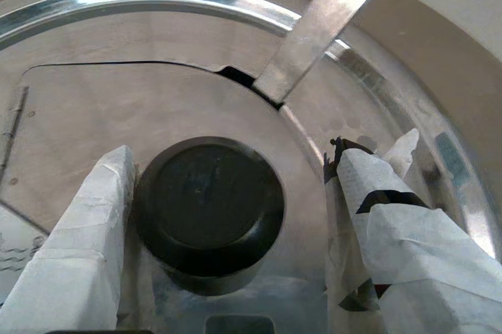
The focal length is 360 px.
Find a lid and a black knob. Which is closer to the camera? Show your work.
Lid: pixel (73, 101), depth ≈ 15.7 cm
Black knob: pixel (209, 199), depth ≈ 10.3 cm
Depths: 10.3 < 15.7
Closer: black knob
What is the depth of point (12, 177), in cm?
14.3
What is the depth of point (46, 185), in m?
0.141
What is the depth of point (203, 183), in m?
0.106
